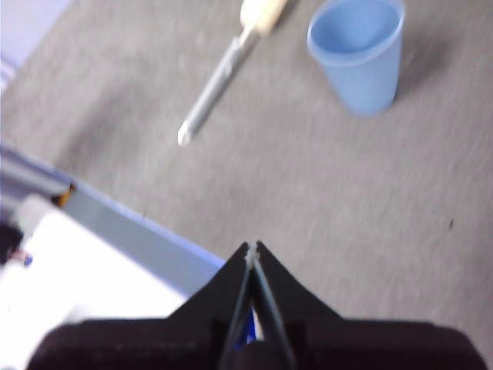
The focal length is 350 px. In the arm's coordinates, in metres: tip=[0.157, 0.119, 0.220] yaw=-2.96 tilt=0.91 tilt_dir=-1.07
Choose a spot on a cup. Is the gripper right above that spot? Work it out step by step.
Cup: at (355, 35)
Spot straight below the gripper: (337, 317)
Error right in the picture ≈ 0.054 m
Error up in the picture ≈ 0.255 m
Picture right, in the arm's axes = (cos(yaw), sin(yaw)) = (cos(-2.96), sin(-2.96)) = (-0.984, -0.181)
Picture up, in the arm's axes = (-sin(yaw), cos(yaw)) = (0.181, -0.984)
Move = error right · picture right + error up · picture up = 0.054 · (-0.984, -0.181) + 0.255 · (0.181, -0.984) = (-0.007, -0.261) m
Target = tip + move = (0.157, 0.119) + (-0.007, -0.261) = (0.150, -0.142) m
Distance to move = √((-0.007)² + (-0.261)²) = 0.261 m
Lined up (within 0.02 m)? 0.261 ≥ 0.02, so no
